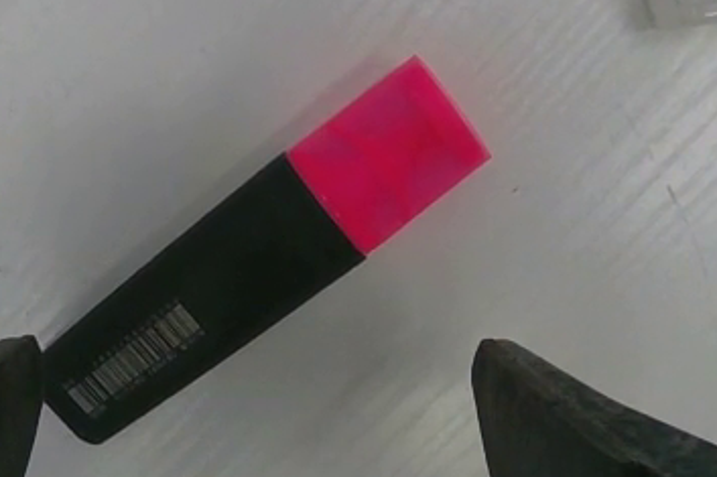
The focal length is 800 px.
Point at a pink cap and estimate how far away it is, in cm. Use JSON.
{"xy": [388, 153], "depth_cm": 15.4}
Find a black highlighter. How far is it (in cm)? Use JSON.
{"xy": [202, 303], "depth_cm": 16.2}
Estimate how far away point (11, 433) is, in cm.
13.3
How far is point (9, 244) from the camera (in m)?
0.172
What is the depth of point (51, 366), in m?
0.168
